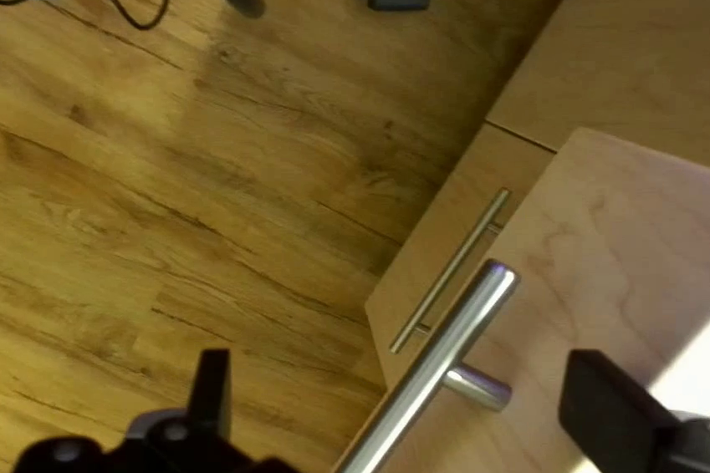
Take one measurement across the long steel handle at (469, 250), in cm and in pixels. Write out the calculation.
True size ≈ 20.5 cm
Edges: (398, 352), (510, 193)
Size in pixels = √((510 − 398)² + (352 − 193)²) = 194 px
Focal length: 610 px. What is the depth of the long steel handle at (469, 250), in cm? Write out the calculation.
Distance = focal length × true size ÷ size in pixels = 610 × 20.5 ÷ 194 = 64.5 cm
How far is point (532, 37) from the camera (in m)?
0.86
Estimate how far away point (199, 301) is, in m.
1.02
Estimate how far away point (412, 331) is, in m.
0.67
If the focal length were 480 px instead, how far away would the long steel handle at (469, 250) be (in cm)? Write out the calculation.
Distance = focal length × true size ÷ size in pixels = 480 × 20.5 ÷ 194 = 50.7 cm
